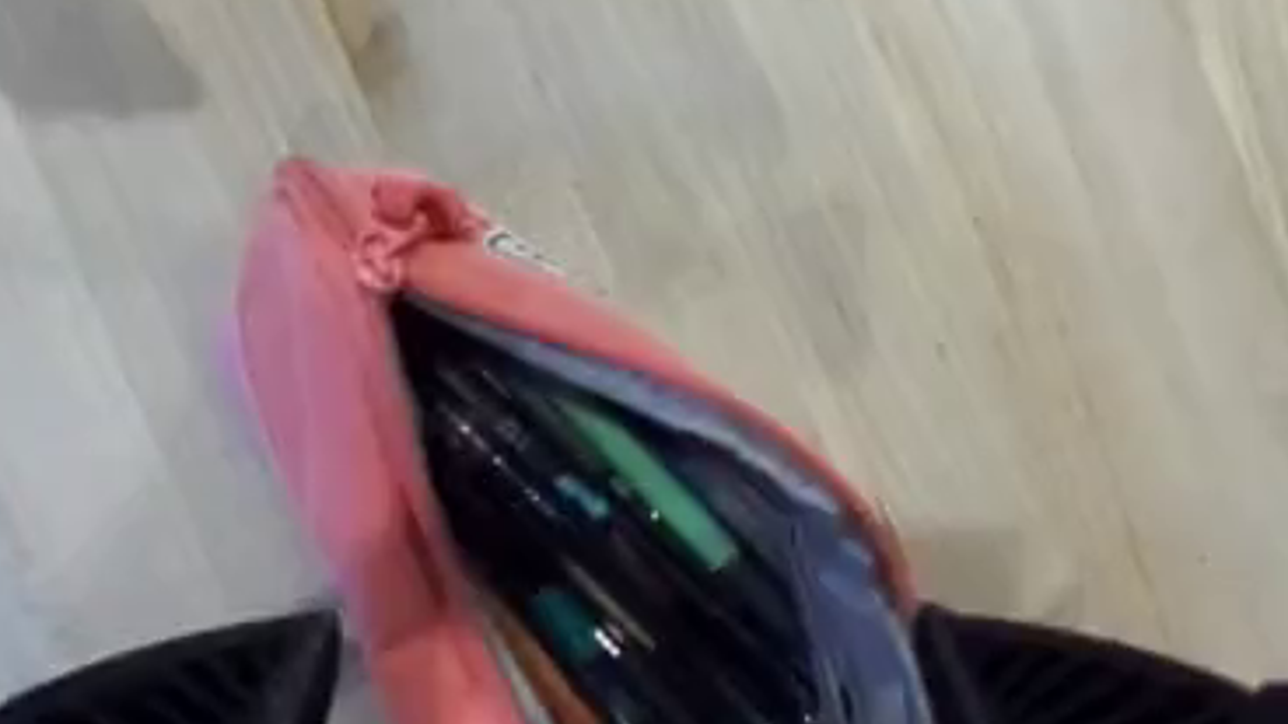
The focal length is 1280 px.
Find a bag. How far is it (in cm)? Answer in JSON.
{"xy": [379, 267], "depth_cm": 26.4}
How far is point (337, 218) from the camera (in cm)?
27.3
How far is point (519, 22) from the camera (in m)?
0.361
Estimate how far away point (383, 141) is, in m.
0.360
